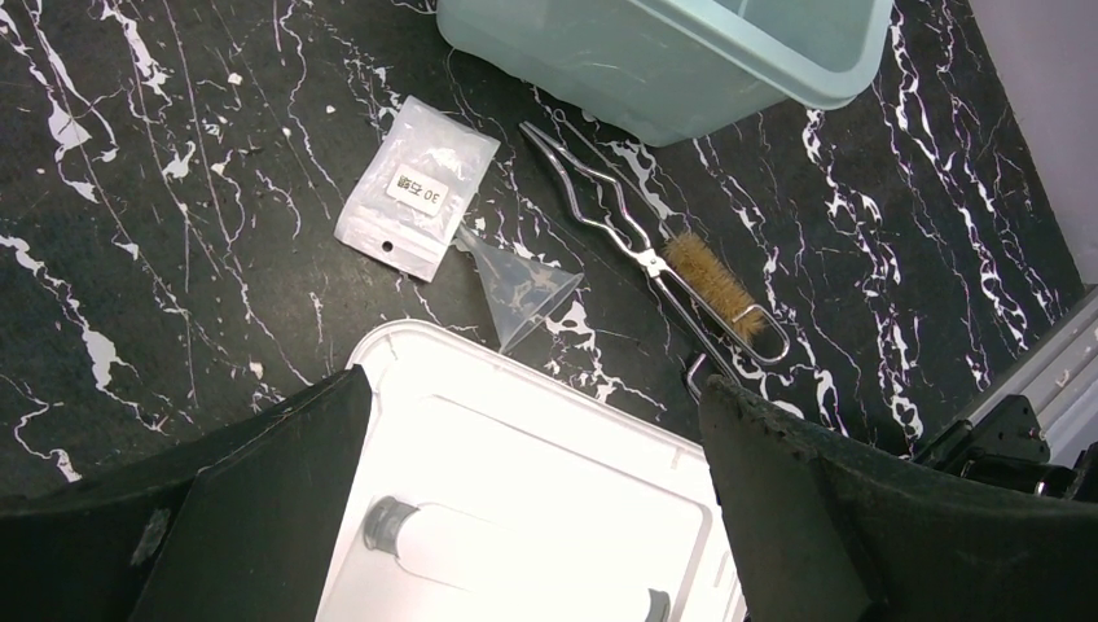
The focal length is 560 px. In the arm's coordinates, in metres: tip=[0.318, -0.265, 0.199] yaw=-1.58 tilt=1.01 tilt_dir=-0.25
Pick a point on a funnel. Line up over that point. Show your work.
Funnel: pixel (527, 285)
Spot straight below the gripper: (422, 374)
Gap right in the image: about 0.061 m
Gap up in the image: about 0.053 m
Image right, in the arm's axes = (cos(yaw), sin(yaw)) = (cos(-1.58), sin(-1.58)) = (-0.009, -1.000)
Image up, in the arm's axes = (-sin(yaw), cos(yaw)) = (1.000, -0.009)
Move = gap right * image right + gap up * image up = 0.061 * (-0.009, -1.000) + 0.053 * (1.000, -0.009) = (0.052, -0.061) m
New position = tip + move = (0.318, -0.265) + (0.052, -0.061) = (0.370, -0.326) m
Distance to move = sqrt(0.052^2 + (-0.061)^2) = 0.080 m
Already lined up (within 0.02 m)? 0.080 >= 0.02, so no
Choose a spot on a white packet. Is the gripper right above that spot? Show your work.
White packet: pixel (417, 187)
Spot straight below the gripper: (422, 374)
Gap right in the image: about -0.006 m
Gap up in the image: about 0.103 m
Image right, in the arm's axes = (cos(yaw), sin(yaw)) = (cos(-1.58), sin(-1.58)) = (-0.009, -1.000)
Image up, in the arm's axes = (-sin(yaw), cos(yaw)) = (1.000, -0.009)
Move = gap right * image right + gap up * image up = -0.006 * (-0.009, -1.000) + 0.103 * (1.000, -0.009) = (0.103, 0.005) m
New position = tip + move = (0.318, -0.265) + (0.103, 0.005) = (0.421, -0.260) m
Distance to move = sqrt(0.103^2 + 0.005^2) = 0.103 m
Lined up (within 0.02 m)? 0.103 >= 0.02, so no
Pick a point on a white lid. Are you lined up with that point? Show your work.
White lid: pixel (570, 482)
Spot straight below the gripper: (422, 374)
Gap right in the image: about 0.091 m
Gap up in the image: about -0.065 m
Image right, in the arm's axes = (cos(yaw), sin(yaw)) = (cos(-1.58), sin(-1.58)) = (-0.009, -1.000)
Image up, in the arm's axes = (-sin(yaw), cos(yaw)) = (1.000, -0.009)
Move = gap right * image right + gap up * image up = 0.091 * (-0.009, -1.000) + (-0.065) * (1.000, -0.009) = (-0.066, -0.090) m
New position = tip + move = (0.318, -0.265) + (-0.066, -0.090) = (0.252, -0.355) m
Distance to move = sqrt((-0.066)^2 + (-0.090)^2) = 0.112 m
Lined up (within 0.02 m)? 0.112 >= 0.02, so no
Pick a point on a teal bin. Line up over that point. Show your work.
Teal bin: pixel (668, 65)
Spot straight below the gripper: (422, 374)
Gap right in the image: about 0.103 m
Gap up in the image: about 0.152 m
Image right, in the arm's axes = (cos(yaw), sin(yaw)) = (cos(-1.58), sin(-1.58)) = (-0.009, -1.000)
Image up, in the arm's axes = (-sin(yaw), cos(yaw)) = (1.000, -0.009)
Move = gap right * image right + gap up * image up = 0.103 * (-0.009, -1.000) + 0.152 * (1.000, -0.009) = (0.151, -0.104) m
New position = tip + move = (0.318, -0.265) + (0.151, -0.104) = (0.469, -0.369) m
Distance to move = sqrt(0.151^2 + (-0.104)^2) = 0.183 m
Already lined up (within 0.02 m)? 0.183 >= 0.02, so no
